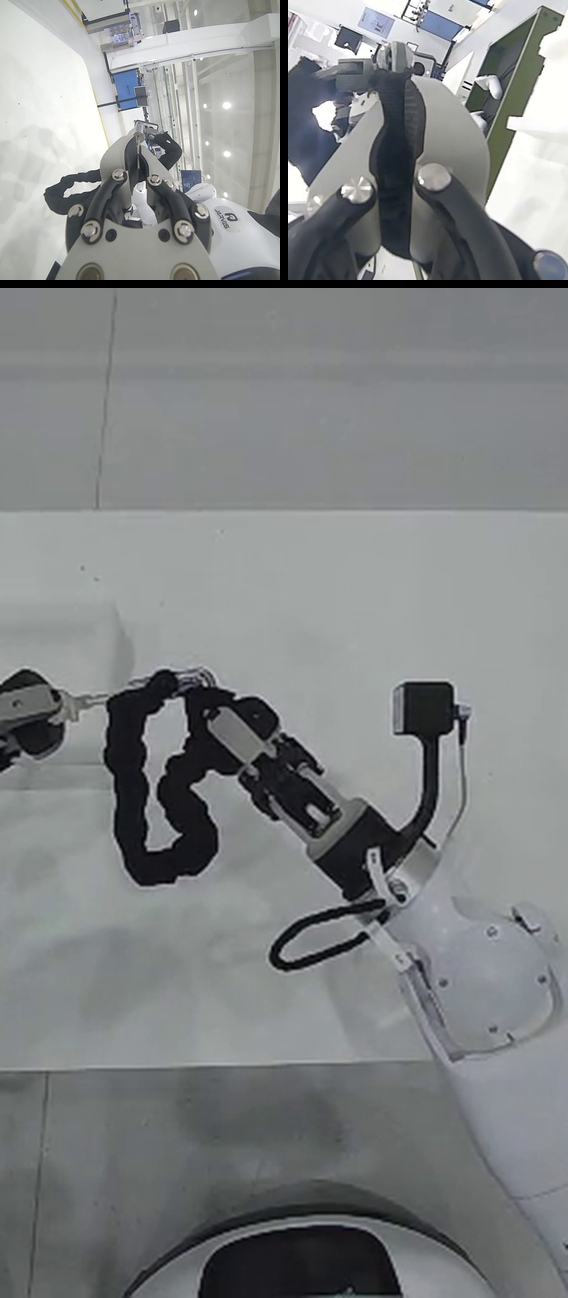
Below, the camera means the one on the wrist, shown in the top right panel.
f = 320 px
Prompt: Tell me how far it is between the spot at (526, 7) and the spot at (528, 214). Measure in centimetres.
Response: 358.0

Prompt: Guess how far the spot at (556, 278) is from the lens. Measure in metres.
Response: 0.073

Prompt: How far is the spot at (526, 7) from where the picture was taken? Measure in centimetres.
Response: 352.2

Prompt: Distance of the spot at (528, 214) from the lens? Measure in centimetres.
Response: 46.2

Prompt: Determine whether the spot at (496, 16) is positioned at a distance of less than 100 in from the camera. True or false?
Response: false

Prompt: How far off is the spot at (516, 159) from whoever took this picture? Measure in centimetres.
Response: 55.7

